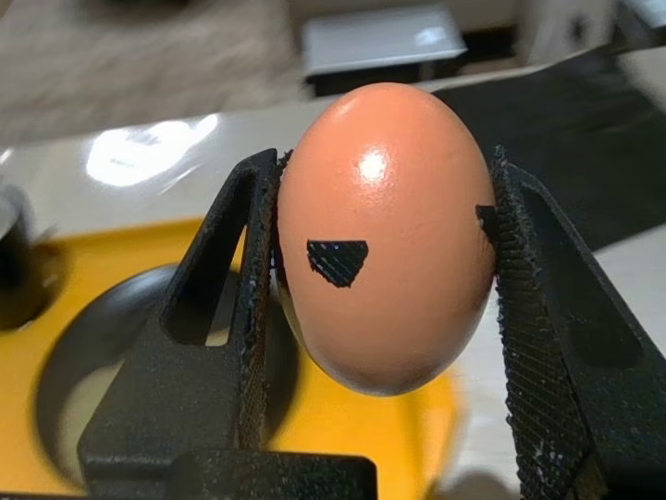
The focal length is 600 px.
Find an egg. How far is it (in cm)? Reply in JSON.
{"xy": [385, 236], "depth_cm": 9.5}
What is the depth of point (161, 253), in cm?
56.0
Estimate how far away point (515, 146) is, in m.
0.616
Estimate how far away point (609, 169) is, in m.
0.580
